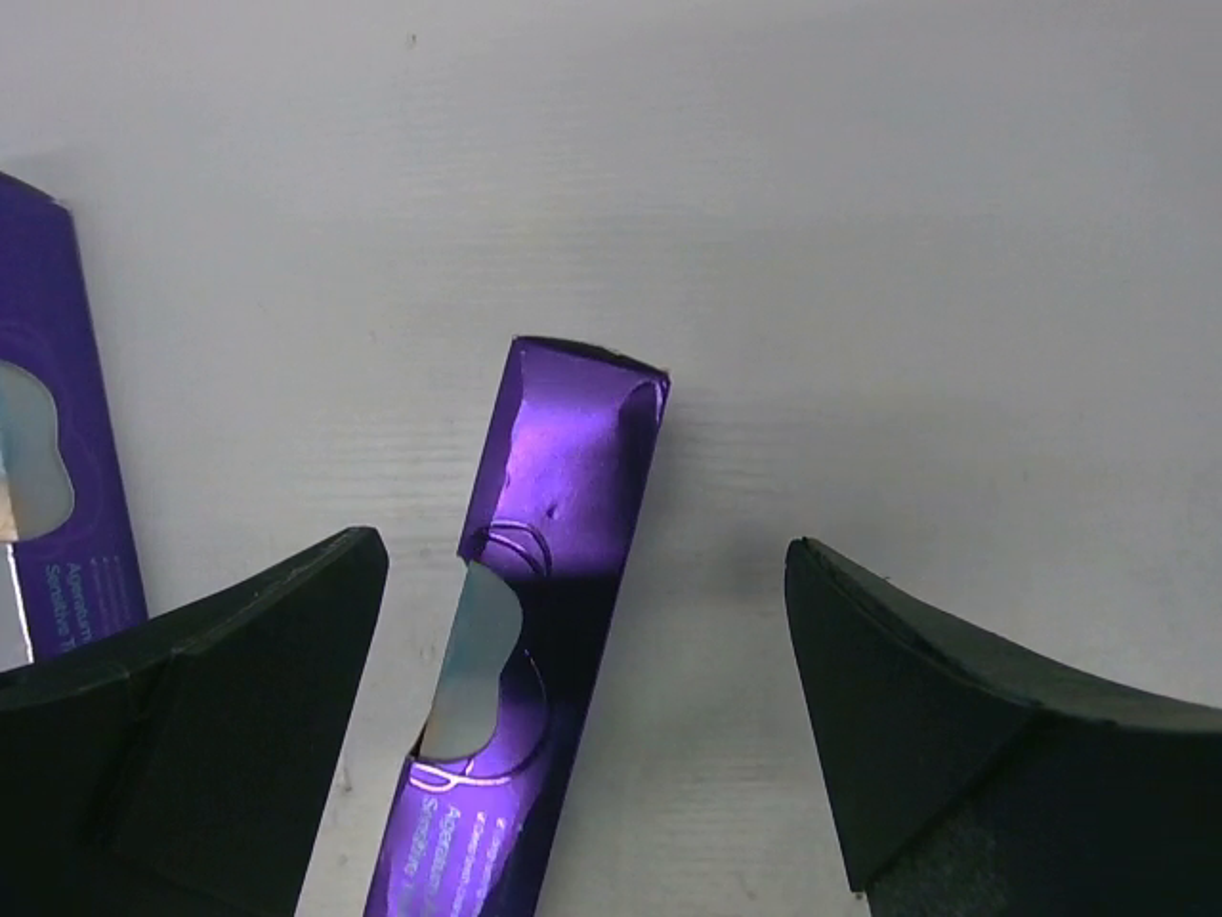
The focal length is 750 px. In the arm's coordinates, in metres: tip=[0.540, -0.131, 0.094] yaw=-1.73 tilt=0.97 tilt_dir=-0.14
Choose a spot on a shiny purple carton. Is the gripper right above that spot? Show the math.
Shiny purple carton: at (562, 476)
Where the gripper would land: (590, 550)
Error right in the image: about -0.007 m
Error up in the image: about 0.017 m
Image right, in the arm's axes = (cos(yaw), sin(yaw)) = (cos(-1.73), sin(-1.73)) = (-0.159, -0.987)
Image up, in the arm's axes = (-sin(yaw), cos(yaw)) = (0.987, -0.159)
Move = error right * image right + error up * image up = -0.007 * (-0.159, -0.987) + 0.017 * (0.987, -0.159) = (0.018, 0.004) m
New position = tip + move = (0.540, -0.131) + (0.018, 0.004) = (0.558, -0.127) m
Distance to move = sqrt(0.018^2 + 0.004^2) = 0.018 m
Lined up (within 0.02 m)? 0.018 < 0.02, so yes
